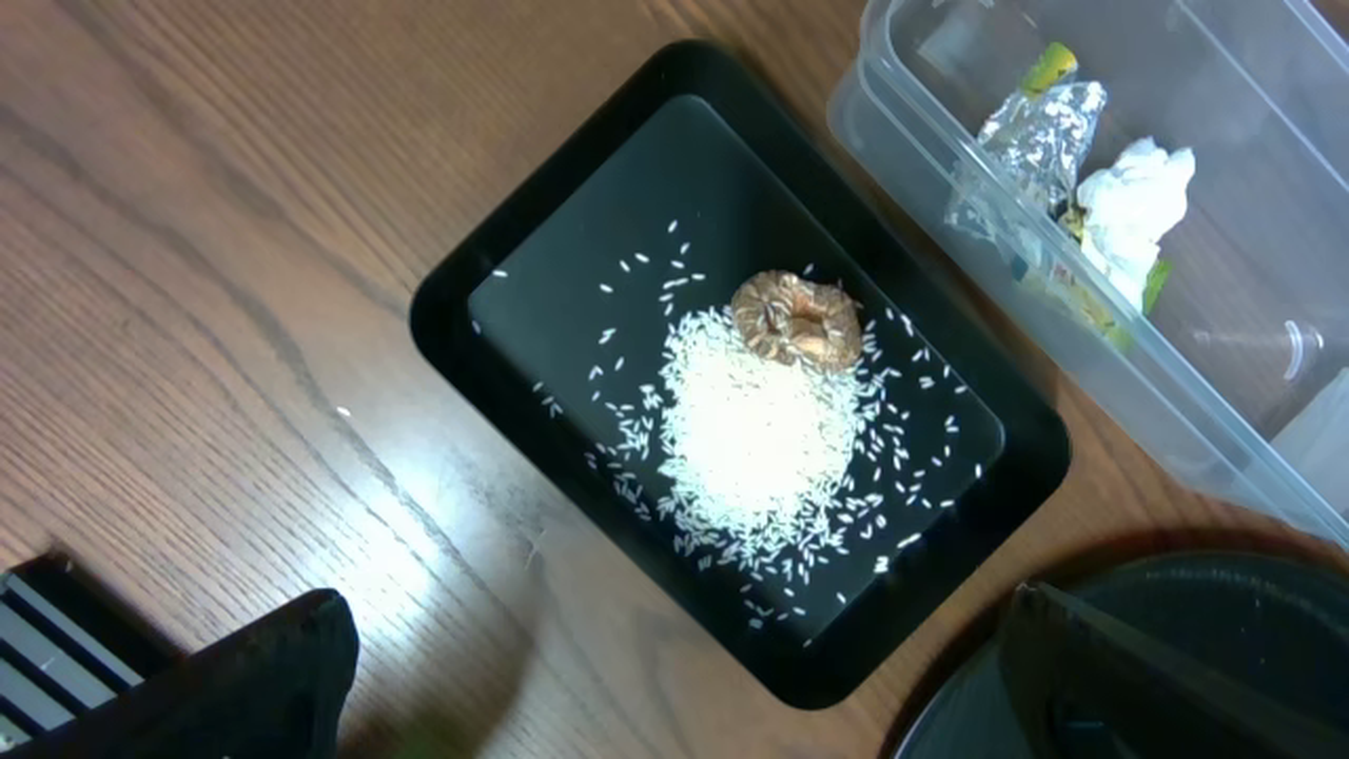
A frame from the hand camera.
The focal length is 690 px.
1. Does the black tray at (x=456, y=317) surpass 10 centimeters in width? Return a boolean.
True
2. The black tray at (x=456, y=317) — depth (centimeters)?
32.6 centimeters.
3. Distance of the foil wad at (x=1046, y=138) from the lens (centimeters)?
32.1 centimeters.
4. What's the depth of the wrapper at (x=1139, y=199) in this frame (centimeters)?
32.1 centimeters.
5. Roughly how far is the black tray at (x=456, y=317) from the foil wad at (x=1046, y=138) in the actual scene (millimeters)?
292 millimeters.
